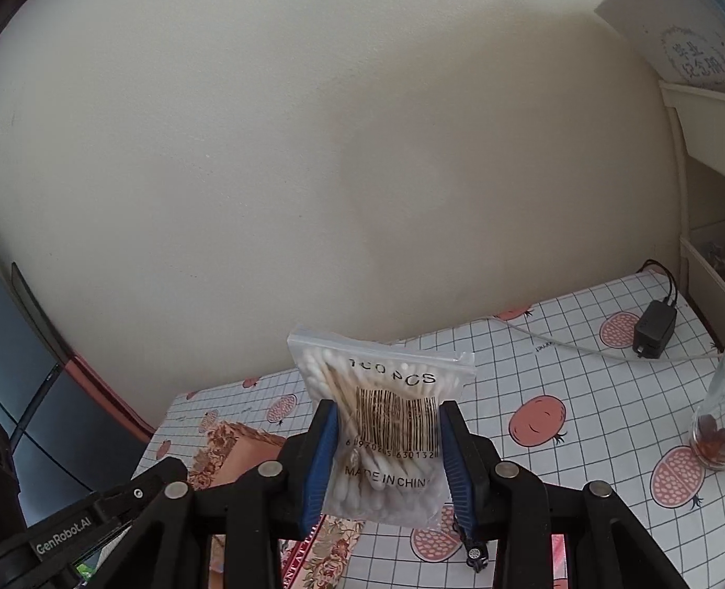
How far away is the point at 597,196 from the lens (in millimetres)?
379

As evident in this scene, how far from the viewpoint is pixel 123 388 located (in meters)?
1.046

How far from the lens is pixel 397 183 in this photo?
45.2cm

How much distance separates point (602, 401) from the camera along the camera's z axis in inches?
10.76

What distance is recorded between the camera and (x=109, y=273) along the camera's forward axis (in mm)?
708

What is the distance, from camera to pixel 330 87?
15.28 inches

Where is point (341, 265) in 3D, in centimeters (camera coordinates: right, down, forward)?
(-3.6, -5.0, 55.2)

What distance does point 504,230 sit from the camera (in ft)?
1.492

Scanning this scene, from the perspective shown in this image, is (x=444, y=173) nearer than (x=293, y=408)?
Yes

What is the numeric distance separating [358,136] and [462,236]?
8.63 inches

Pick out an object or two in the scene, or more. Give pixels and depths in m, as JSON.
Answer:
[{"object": "floral box", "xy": [233, 447], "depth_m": 0.417}, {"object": "toy car", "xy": [476, 552], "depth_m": 0.210}, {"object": "black charger", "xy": [654, 329], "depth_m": 0.261}]

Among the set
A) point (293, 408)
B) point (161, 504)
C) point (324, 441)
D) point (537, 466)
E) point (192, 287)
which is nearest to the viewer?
point (161, 504)

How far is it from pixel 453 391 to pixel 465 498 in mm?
52

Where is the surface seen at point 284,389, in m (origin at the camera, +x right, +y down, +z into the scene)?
(-0.155, 0.185, 0.603)

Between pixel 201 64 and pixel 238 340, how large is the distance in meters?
0.600

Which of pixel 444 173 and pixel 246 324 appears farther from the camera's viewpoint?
pixel 246 324

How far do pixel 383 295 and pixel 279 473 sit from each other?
50.4 centimetres

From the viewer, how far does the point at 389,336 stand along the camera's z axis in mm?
618
